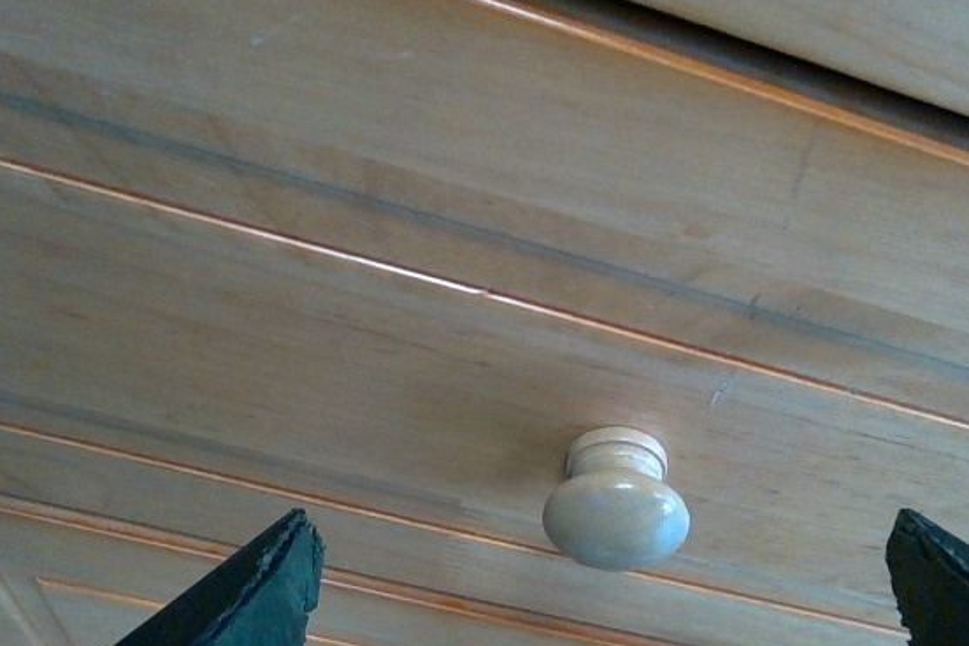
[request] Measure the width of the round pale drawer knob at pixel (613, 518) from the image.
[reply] Around 2.2 cm across.
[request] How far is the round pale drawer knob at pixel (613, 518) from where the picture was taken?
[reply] Estimated at 11.6 cm.
